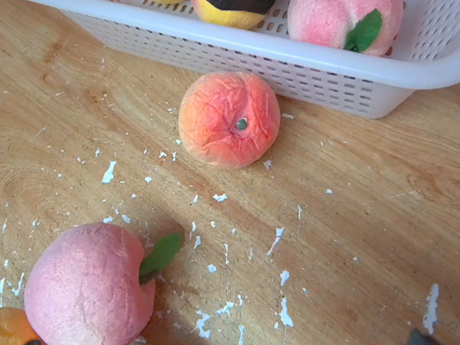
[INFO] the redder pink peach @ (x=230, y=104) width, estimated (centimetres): 7.0
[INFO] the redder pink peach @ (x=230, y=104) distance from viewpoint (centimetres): 24.1
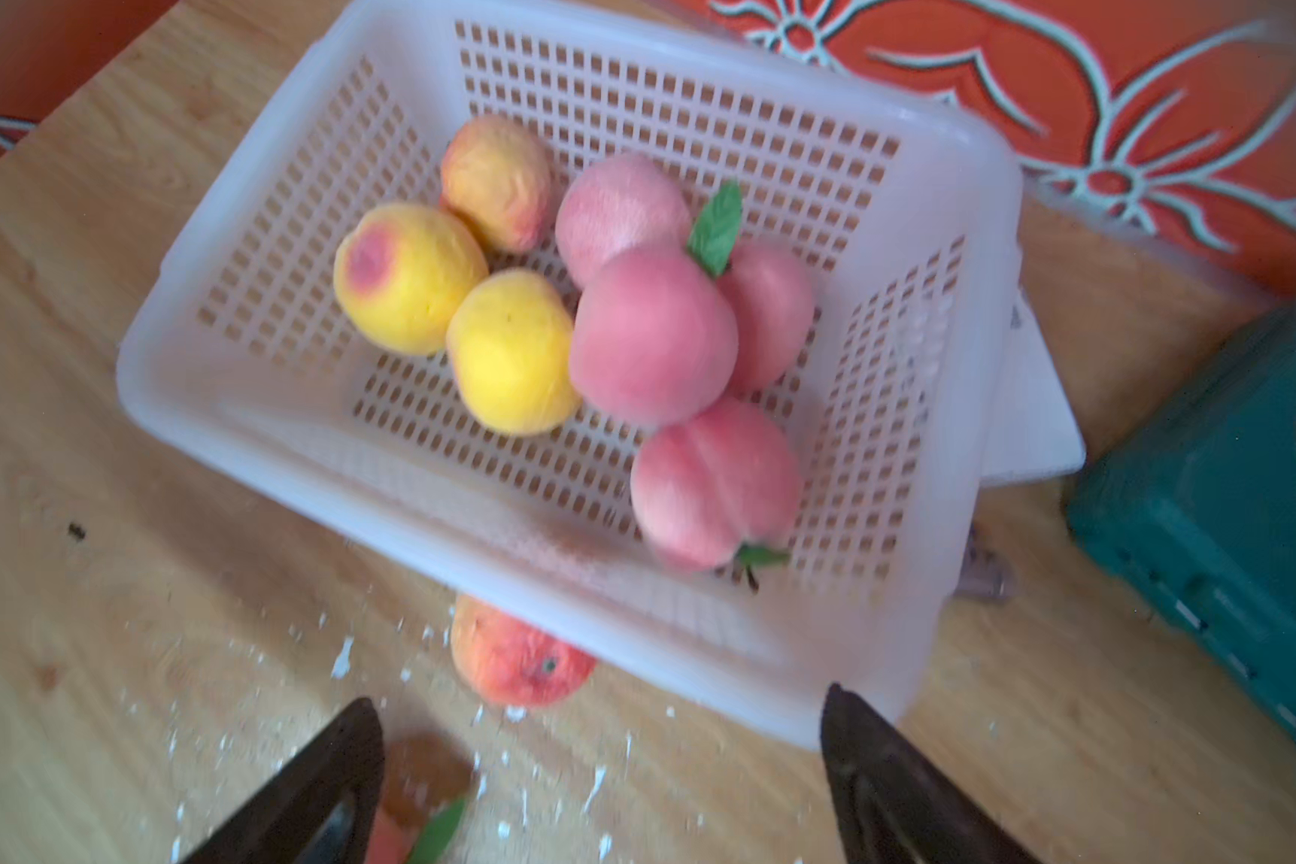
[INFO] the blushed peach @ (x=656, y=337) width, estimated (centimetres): 7.2
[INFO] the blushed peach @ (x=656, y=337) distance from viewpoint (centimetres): 20.0
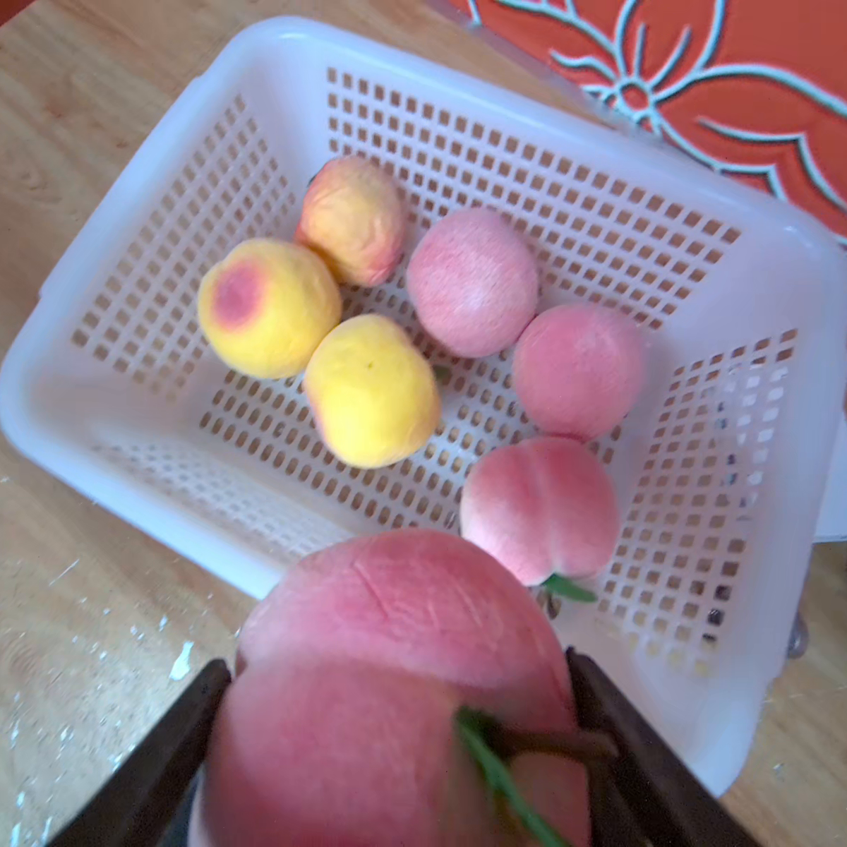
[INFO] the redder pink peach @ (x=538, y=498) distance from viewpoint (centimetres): 22.9
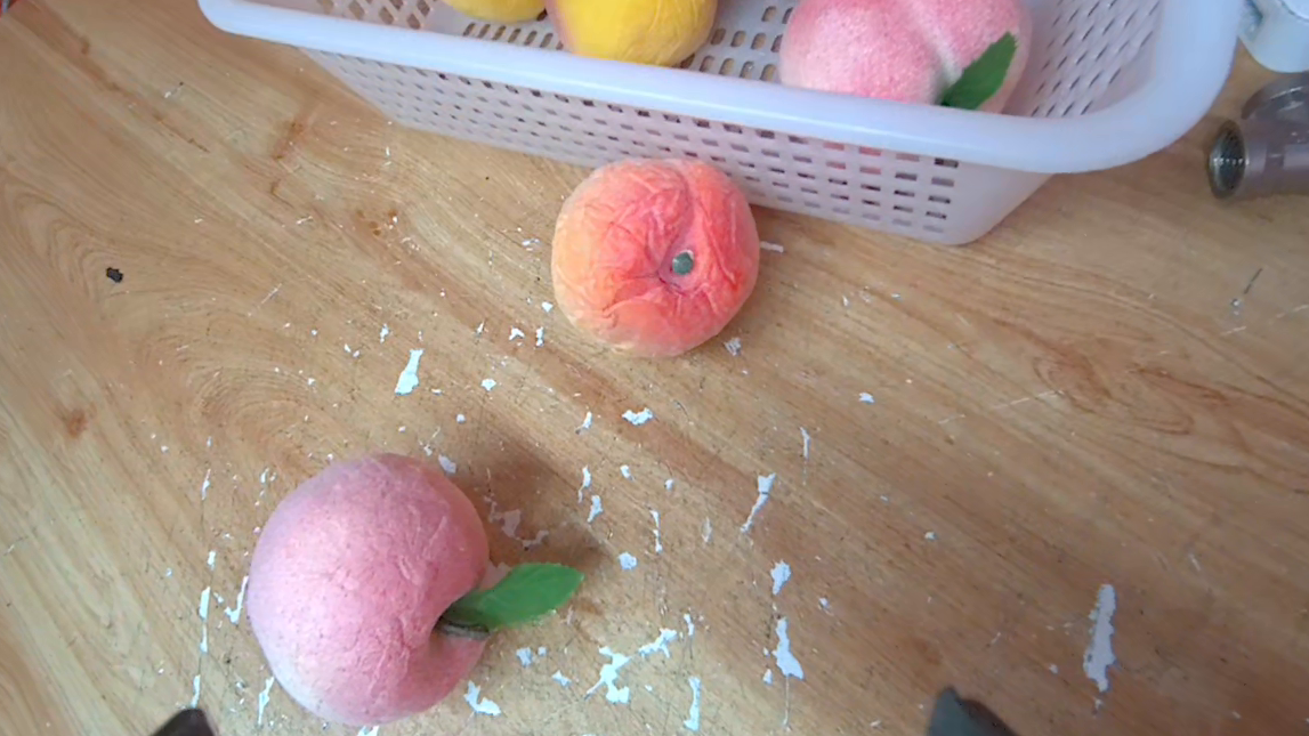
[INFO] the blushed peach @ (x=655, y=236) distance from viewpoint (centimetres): 24.8
